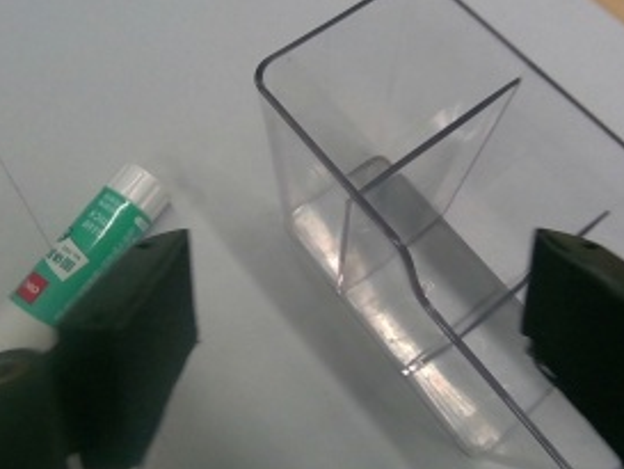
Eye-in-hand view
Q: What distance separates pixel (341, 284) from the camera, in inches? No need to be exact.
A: That's 8 in.
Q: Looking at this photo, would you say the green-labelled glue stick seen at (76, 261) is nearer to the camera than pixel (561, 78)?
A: yes
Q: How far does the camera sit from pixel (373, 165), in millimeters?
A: It's about 232 mm away.
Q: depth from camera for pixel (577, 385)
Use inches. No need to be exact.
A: 3 in.
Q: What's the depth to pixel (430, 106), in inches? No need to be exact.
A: About 10 in from the camera.
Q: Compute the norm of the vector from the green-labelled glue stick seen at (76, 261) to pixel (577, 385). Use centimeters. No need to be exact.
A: Roughly 17 cm in a straight line.
